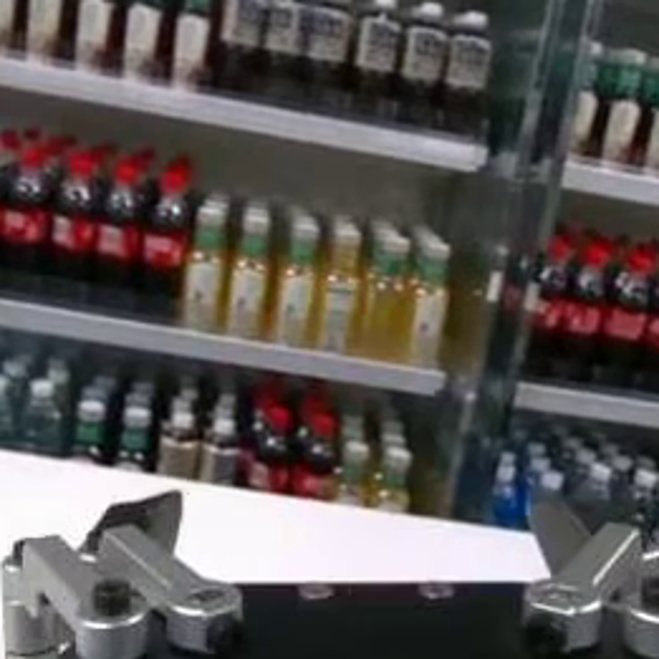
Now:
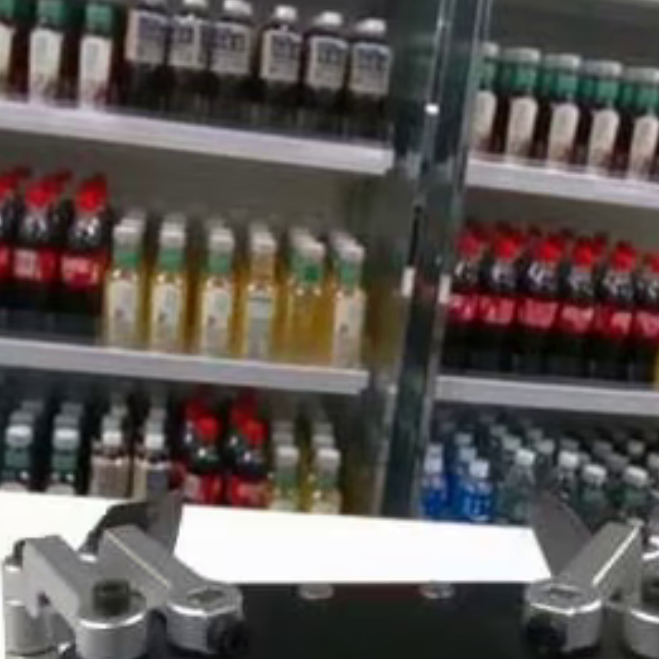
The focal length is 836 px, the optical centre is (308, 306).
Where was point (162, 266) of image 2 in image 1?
[244, 251]
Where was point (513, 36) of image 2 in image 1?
[618, 37]
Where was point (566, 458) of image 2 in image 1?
[643, 476]
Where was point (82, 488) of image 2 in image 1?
[149, 467]
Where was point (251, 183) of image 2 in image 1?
[340, 172]
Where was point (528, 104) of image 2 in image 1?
[630, 108]
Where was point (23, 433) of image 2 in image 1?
[95, 408]
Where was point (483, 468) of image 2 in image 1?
[556, 480]
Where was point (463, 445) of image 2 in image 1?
[535, 455]
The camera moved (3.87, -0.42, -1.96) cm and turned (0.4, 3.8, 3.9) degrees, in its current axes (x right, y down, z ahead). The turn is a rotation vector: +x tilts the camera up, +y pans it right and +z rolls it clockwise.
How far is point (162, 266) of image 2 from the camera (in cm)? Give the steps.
Match in image 1: (244, 251)
Lens distortion: small
With the camera's turn undone = (244, 251) rotated by (-0.4, -3.8, -3.9) degrees = (185, 263)
Shift in x = 185 − 162 = 23 px
Pixels from centre = 185 − 308 = -123 px
Depth = (focal length × move right − pixels from centre × move ahead) ÷ shift = (836 × 3.87 − (-123) × (-1.96)) ÷ 23 = (3235.32 − 241.08) ÷ 23 = 2994.24 ÷ 23 = 130.2 cm
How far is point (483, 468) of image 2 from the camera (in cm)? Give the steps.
Match in image 1: (556, 480)
Lens distortion: small
With the camera's turn undone = (556, 480) rotated by (-0.4, -3.8, -3.9) degrees = (508, 468)
Shift in x = 508 − 483 = 25 px
Pixels from centre = 508 − 308 = 200 px
Depth = (focal length × move right − pixels from centre × move ahead) ÷ shift = (836 × 3.87 − 200 × (-1.96)) ÷ 25 = (3235.32 − (-392)) ÷ 25 = 3627.32 ÷ 25 = 145.1 cm
